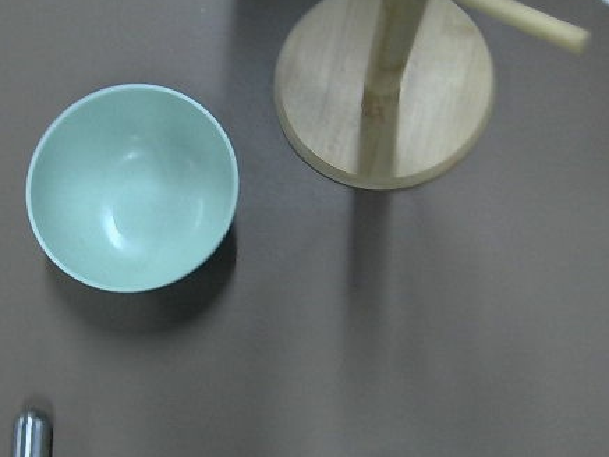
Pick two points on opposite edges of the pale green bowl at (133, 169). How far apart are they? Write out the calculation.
Real size ≈ 13.4 cm
Edge pixels: (27, 188), (237, 188)
Size in the image = 237 - 27 = 210 px
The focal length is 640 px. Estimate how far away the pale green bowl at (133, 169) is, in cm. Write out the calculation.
Depth = focal length * real size / size in the image = 640 * 13.4 / 210 = 40.8 cm
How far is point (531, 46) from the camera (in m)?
0.447
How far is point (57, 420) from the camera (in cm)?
44.0
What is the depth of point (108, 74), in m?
0.474
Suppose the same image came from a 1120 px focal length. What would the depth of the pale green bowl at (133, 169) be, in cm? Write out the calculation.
Depth = focal length * real size / size in the image = 1120 * 13.4 / 210 = 71.5 cm
